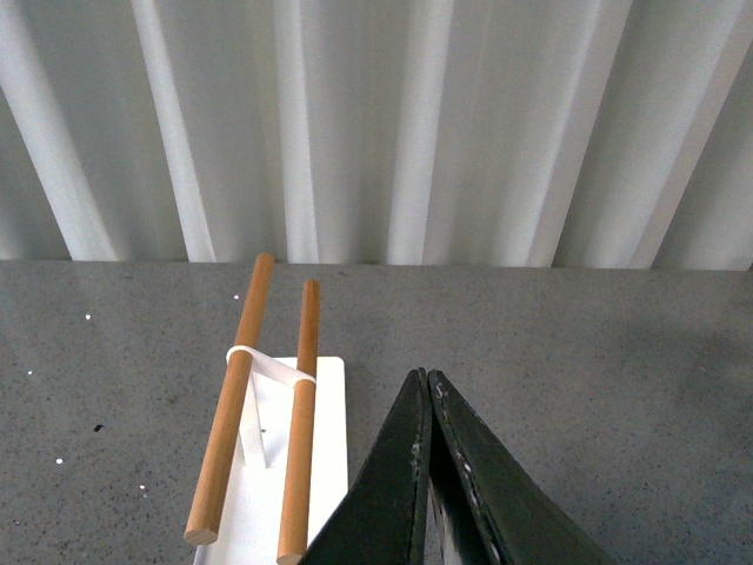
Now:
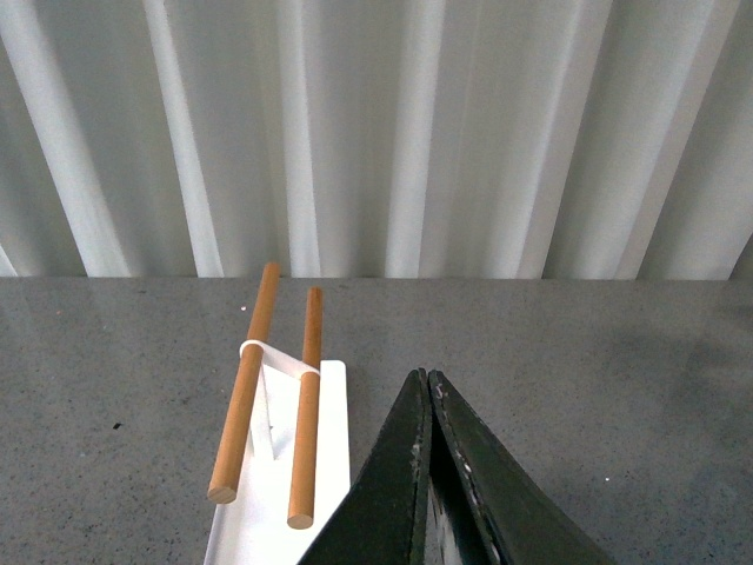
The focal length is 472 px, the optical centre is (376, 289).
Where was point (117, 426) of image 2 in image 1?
[98, 428]
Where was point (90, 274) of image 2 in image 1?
[73, 257]
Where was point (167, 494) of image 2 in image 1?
[150, 506]
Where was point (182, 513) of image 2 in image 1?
[167, 528]
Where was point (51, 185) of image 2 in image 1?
[28, 162]
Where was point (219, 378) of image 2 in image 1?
[209, 375]
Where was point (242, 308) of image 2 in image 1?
[235, 297]
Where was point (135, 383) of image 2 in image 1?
[119, 379]
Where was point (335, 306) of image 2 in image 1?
[334, 296]
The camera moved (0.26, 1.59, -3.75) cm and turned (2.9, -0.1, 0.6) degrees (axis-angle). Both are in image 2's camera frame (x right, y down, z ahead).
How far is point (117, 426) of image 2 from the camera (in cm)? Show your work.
Same point in image 1: (98, 428)
Lens distortion: small
With the camera's turn undone = (98, 428) rotated by (-2.9, 0.1, -0.6) degrees = (96, 457)
Shift in y = 457 - 426 = 31 px
Pixels from centre = 457 - 289 = 168 px
Depth = (focal length * move down - pixels from centre * move ahead) / shift = (472 * 1.59 - 168 * (-3.75)) / 31 = (750.48 - (-630)) / 31 = 1380.48 / 31 = 44.5 cm
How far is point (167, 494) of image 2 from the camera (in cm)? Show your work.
Same point in image 1: (150, 506)
Lens distortion: small
With the camera's turn undone = (150, 506) rotated by (-2.9, 0.1, -0.6) degrees = (148, 538)
Shift in y = 538 - 494 = 44 px
Pixels from centre = 538 - 289 = 249 px
Depth = (focal length * move down - pixels from centre * move ahead) / shift = (472 * 1.59 - 249 * (-3.75)) / 44 = (750.48 - (-933.75)) / 44 = 1684.23 / 44 = 38.3 cm
